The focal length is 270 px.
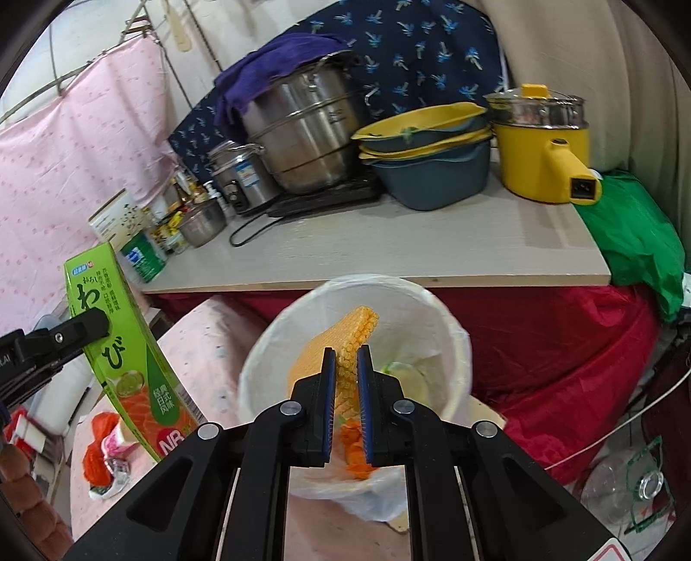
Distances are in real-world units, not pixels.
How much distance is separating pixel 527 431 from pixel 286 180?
0.828m

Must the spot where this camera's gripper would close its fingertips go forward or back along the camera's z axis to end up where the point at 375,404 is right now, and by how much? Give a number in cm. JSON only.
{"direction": "back", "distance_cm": 4.8}

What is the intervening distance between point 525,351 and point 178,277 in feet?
2.950

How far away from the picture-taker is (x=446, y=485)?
0.156 ft

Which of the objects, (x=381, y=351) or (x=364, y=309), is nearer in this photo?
(x=364, y=309)

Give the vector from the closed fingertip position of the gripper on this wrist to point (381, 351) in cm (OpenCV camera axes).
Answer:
(5.1, 6.0, 27.8)

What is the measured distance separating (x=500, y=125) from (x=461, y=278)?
0.250 metres

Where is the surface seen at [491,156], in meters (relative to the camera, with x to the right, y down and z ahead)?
(0.325, -0.300, 0.485)

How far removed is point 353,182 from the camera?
1.632 feet

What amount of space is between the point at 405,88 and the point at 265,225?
0.577 metres

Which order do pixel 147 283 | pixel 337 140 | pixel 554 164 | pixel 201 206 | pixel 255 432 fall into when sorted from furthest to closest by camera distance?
pixel 147 283 > pixel 201 206 > pixel 337 140 > pixel 554 164 > pixel 255 432

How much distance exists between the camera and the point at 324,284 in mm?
367

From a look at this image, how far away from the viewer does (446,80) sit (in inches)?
18.46

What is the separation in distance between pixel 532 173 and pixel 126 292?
1.533ft

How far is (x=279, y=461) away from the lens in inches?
2.26

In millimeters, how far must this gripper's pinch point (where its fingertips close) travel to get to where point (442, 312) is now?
145

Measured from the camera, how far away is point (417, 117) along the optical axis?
43.9cm

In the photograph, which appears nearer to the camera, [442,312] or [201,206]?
[442,312]

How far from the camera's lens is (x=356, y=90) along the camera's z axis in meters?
0.440

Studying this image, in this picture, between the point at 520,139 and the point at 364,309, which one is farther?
the point at 520,139

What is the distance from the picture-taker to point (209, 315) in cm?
49.3

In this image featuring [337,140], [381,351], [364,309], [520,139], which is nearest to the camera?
[364,309]

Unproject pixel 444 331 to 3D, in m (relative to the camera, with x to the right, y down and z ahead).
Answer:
(0.095, 0.040, 0.247)

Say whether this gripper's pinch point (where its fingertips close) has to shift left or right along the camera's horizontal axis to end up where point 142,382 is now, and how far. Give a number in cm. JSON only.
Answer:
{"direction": "left", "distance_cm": 12.9}

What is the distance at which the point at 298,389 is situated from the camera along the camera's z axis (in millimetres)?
92

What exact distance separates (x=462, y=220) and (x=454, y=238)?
49 millimetres

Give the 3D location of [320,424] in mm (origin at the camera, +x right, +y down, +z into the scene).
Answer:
(-8, 41, 74)
